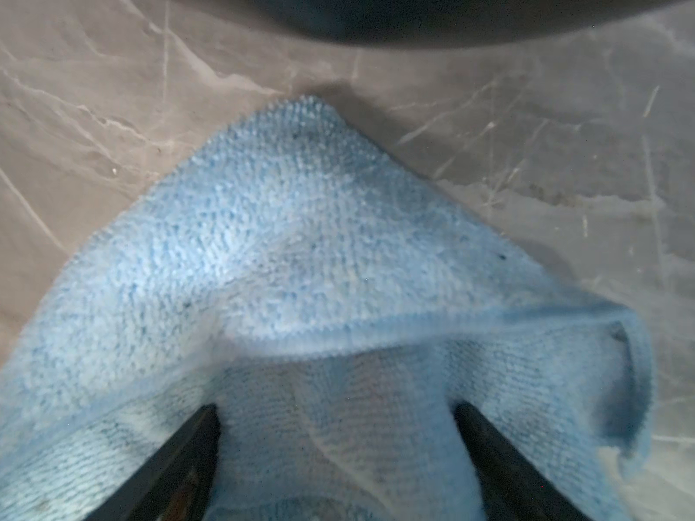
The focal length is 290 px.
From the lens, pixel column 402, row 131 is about 10.3cm away.
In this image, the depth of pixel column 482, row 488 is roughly 7.8cm.
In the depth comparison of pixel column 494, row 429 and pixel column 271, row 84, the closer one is pixel column 494, row 429.
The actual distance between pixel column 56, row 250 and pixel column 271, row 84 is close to 9.2cm.
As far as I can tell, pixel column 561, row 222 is 10.6cm from the camera.
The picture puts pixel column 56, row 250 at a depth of 9.7cm.
